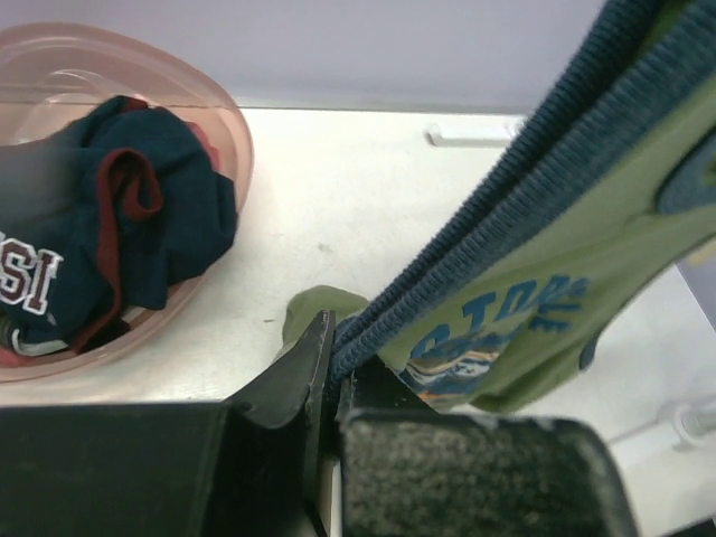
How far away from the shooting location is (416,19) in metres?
0.657

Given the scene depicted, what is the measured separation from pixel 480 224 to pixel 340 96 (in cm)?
74.3

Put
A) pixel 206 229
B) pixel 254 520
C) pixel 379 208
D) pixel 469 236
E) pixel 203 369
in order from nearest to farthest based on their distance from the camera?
pixel 254 520 → pixel 469 236 → pixel 206 229 → pixel 203 369 → pixel 379 208

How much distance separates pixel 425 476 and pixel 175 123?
19.88 inches

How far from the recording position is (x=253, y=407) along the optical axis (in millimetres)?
73

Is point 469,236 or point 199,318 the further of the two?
point 199,318

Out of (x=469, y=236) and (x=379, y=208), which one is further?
(x=379, y=208)

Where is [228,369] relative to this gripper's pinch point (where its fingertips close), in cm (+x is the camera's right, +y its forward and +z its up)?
(-13.9, 34.9, -9.2)

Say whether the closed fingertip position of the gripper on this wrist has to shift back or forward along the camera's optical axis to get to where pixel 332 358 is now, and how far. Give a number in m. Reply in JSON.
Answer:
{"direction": "back", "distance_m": 0.047}

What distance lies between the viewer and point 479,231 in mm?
76

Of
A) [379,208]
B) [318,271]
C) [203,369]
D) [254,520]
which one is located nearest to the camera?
[254,520]

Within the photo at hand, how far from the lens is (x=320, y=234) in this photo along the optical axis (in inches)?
24.17

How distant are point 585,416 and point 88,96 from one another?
2.570 ft

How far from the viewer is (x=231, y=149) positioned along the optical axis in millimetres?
522

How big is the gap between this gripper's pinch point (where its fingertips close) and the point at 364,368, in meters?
0.054

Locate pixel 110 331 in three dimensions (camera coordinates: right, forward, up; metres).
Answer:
(-0.223, 0.396, -0.053)

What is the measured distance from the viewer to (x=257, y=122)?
68.2 cm

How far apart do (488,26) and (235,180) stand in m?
0.494

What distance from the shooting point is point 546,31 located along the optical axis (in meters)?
0.735

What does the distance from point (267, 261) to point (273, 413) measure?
0.516m

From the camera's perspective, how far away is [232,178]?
1.657 feet

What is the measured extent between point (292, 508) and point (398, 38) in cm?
73.8

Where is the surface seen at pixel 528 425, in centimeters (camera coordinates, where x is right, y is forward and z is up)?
(1.3, 3.3, -1.1)

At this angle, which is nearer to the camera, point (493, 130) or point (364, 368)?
point (364, 368)

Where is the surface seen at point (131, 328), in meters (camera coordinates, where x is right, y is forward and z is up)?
(-0.205, 0.400, -0.050)

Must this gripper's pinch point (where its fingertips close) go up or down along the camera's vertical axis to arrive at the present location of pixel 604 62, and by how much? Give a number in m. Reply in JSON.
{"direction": "up", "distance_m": 0.048}

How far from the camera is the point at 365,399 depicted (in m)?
0.078
